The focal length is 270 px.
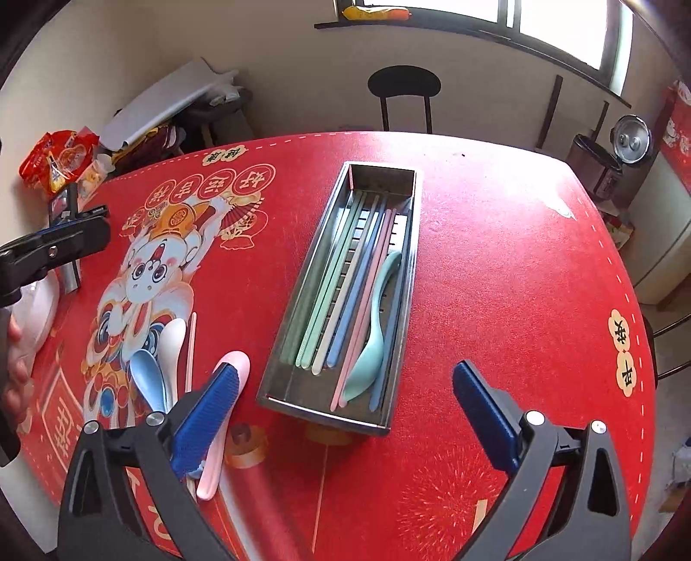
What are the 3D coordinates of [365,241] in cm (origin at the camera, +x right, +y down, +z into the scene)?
(2.4, -5.1, 29.1)

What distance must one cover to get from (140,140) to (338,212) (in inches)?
31.89

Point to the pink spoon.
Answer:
[225,423]

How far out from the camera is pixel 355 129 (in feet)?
3.54

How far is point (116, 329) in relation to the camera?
26.3cm

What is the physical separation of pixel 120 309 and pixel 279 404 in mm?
299

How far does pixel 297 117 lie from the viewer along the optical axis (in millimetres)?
1033

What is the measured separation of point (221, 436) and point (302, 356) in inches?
4.29

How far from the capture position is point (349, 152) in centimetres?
39.3

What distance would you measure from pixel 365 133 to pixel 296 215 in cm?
23.4

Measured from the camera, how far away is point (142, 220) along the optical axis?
37.5 centimetres

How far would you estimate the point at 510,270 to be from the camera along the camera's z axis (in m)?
0.26

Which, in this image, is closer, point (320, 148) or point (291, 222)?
point (291, 222)

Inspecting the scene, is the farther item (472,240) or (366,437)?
(472,240)

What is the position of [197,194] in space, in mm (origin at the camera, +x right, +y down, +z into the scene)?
(-249, -158, 384)

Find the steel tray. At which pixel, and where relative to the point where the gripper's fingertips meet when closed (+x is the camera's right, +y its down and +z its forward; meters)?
(302,281), offset (-0.036, -0.042, 0.094)

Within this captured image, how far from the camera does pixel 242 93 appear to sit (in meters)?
0.79

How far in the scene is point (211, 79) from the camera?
29.93 inches

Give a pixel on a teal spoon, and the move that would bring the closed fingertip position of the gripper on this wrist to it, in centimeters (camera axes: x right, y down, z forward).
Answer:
[374, 338], offset (2.3, 0.3, 7.2)

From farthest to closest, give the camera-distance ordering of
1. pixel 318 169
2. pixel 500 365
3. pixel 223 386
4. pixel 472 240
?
1. pixel 318 169
2. pixel 472 240
3. pixel 500 365
4. pixel 223 386
